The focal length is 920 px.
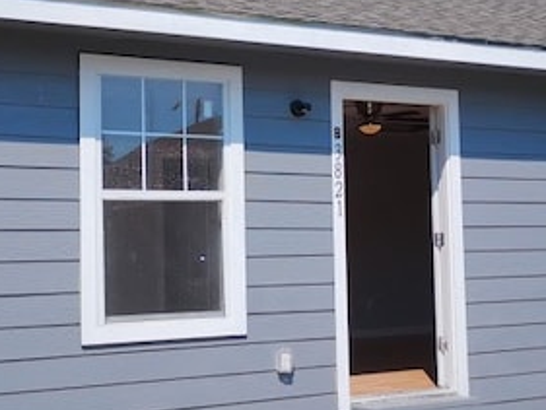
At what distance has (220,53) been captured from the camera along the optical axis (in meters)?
5.18

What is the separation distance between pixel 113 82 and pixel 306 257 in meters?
1.52

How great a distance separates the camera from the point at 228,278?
516cm

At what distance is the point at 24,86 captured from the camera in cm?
461

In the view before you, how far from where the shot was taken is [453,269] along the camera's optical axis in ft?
19.6

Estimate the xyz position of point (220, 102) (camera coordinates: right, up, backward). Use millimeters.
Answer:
(-301, 588, -5242)

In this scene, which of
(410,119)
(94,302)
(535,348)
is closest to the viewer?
(94,302)

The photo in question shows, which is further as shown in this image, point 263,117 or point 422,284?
point 422,284

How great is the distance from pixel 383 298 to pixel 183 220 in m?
6.03

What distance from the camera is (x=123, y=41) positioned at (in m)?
4.86

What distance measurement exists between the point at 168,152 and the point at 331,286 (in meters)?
1.30

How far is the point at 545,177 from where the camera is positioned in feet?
21.0

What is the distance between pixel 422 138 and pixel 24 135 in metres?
6.81

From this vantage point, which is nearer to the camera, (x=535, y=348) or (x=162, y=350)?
(x=162, y=350)

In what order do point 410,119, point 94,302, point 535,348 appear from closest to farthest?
1. point 94,302
2. point 535,348
3. point 410,119

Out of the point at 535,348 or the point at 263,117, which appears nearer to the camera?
the point at 263,117

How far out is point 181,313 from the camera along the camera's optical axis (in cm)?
506

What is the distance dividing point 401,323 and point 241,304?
19.5 feet

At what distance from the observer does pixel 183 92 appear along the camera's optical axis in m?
5.12

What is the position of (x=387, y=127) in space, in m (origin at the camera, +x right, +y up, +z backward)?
(1.27, 0.87, -10.29)

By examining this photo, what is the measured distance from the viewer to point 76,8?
446cm

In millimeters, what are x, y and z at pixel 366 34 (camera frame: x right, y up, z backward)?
(540, 996, -5368)

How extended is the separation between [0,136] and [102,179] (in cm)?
57
